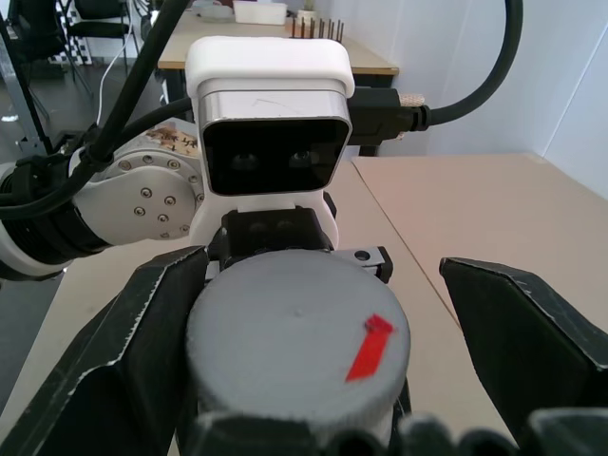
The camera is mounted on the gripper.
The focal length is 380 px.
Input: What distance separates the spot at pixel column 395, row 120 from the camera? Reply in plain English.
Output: The camera is separated from the spot at pixel column 395, row 120 by 0.131 metres.
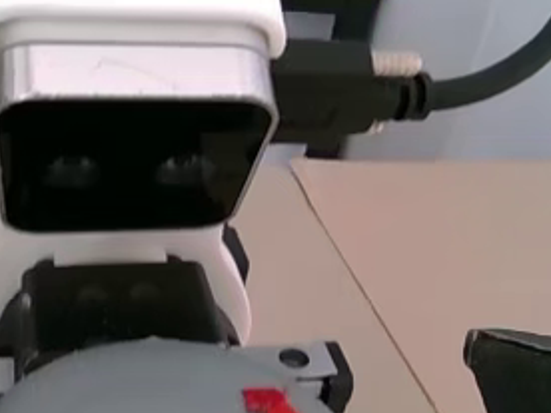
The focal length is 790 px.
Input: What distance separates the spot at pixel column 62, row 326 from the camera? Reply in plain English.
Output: The camera is separated from the spot at pixel column 62, row 326 by 0.134 metres.
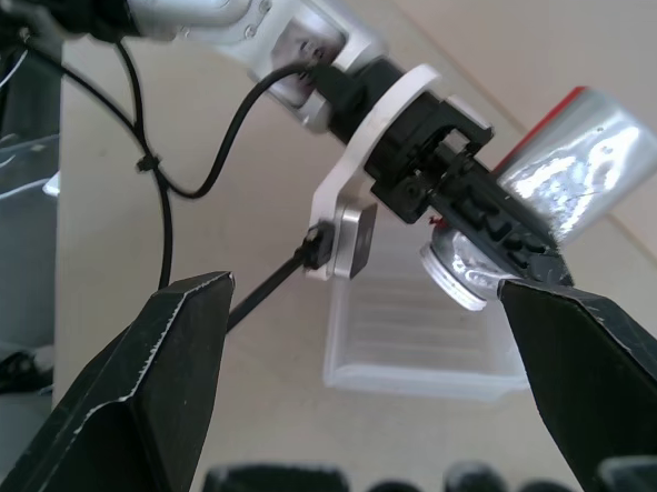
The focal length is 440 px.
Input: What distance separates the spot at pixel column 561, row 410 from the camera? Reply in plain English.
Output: The camera is separated from the spot at pixel column 561, row 410 by 0.080 metres.
